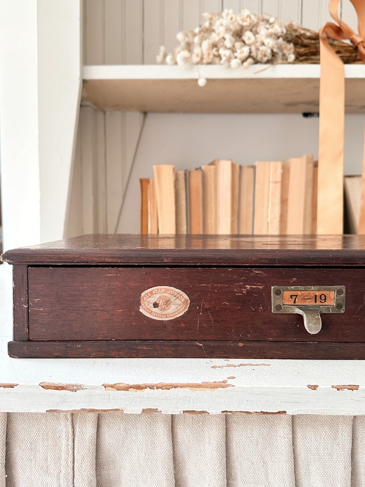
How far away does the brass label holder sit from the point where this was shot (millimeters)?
Approximately 481 mm.
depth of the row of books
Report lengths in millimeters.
Close to 850 mm.
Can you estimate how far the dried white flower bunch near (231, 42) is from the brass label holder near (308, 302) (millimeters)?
Around 425 mm.
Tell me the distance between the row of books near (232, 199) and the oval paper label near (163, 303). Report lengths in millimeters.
Roughly 401 mm in a straight line.
